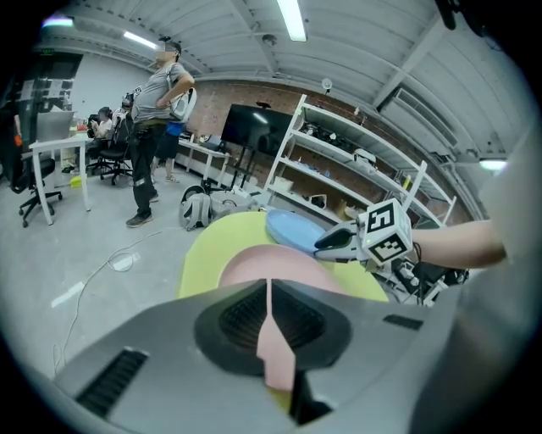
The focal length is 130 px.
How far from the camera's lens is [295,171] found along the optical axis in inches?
89.84

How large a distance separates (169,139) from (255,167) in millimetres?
1622

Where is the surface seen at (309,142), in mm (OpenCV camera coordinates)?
(590, -1085, 1694)

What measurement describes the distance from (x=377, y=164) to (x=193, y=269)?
9.023ft

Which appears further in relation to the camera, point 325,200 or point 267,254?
point 325,200

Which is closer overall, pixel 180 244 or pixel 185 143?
pixel 180 244

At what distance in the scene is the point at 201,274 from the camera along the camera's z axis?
0.180 metres

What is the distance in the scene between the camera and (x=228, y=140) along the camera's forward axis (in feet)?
6.717

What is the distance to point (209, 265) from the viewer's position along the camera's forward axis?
0.654 ft

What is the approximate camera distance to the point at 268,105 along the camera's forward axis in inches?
68.27

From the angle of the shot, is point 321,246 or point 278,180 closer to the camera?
point 321,246

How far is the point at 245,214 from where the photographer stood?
0.424 m

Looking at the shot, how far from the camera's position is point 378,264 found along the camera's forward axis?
0.181 m

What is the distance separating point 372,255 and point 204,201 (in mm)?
1340

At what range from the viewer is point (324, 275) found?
25.8cm

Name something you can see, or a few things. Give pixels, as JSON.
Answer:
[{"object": "person", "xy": [152, 128]}]

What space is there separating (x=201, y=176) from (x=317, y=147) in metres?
2.637

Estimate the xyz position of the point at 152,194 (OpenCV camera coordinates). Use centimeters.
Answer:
(-161.3, -30.0, 139.5)
